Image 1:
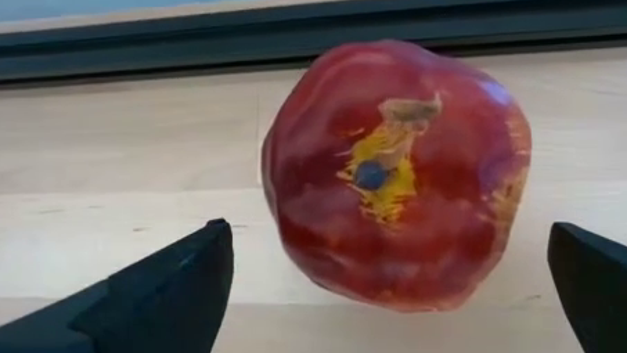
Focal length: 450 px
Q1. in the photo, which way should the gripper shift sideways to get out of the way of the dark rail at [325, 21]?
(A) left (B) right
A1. (B) right

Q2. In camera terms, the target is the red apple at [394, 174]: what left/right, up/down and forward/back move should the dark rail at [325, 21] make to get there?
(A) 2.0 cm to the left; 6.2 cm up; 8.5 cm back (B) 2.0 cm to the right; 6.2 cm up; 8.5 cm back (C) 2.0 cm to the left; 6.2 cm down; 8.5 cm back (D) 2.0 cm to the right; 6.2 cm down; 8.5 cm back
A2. (D) 2.0 cm to the right; 6.2 cm down; 8.5 cm back

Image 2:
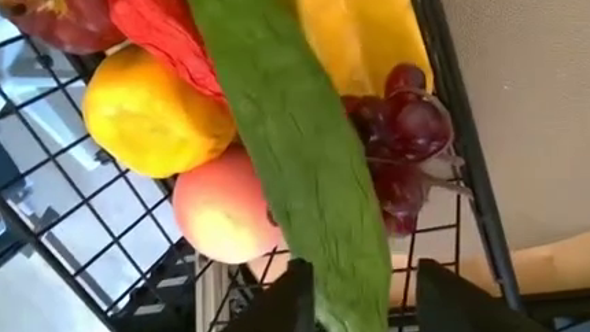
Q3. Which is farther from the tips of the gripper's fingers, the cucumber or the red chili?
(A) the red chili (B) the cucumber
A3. (A) the red chili

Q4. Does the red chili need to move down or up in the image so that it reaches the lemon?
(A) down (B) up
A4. (A) down

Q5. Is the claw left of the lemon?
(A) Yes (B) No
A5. (B) No

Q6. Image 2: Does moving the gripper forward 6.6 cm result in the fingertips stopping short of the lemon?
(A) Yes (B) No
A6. (A) Yes

